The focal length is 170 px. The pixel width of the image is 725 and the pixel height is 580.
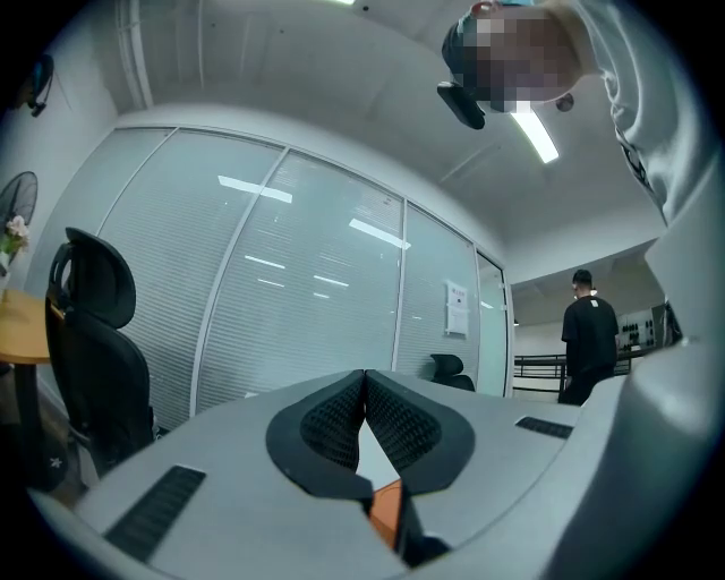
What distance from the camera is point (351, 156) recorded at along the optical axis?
4.800ft

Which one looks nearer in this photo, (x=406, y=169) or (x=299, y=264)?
(x=299, y=264)

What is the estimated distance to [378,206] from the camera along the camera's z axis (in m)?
1.431

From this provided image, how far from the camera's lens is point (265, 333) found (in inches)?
33.31

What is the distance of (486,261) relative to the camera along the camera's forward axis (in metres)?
2.278

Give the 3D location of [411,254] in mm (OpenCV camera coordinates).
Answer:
(424, -304, 1474)

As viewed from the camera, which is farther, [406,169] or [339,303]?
[406,169]

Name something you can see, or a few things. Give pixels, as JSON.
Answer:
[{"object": "person", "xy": [588, 334]}, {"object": "container", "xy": [385, 511]}]

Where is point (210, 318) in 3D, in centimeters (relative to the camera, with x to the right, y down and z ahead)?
(-81.8, 16.2, 72.2)

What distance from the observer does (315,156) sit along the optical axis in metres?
1.238

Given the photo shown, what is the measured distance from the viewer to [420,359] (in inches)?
50.26

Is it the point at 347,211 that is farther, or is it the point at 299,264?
the point at 347,211

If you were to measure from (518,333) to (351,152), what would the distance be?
8368 millimetres

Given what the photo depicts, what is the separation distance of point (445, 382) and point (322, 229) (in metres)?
1.439

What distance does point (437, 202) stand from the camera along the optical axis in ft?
6.406

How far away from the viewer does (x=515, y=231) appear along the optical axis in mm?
2691

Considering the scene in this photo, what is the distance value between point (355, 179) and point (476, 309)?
1.921m

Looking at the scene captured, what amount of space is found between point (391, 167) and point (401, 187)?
303 millimetres
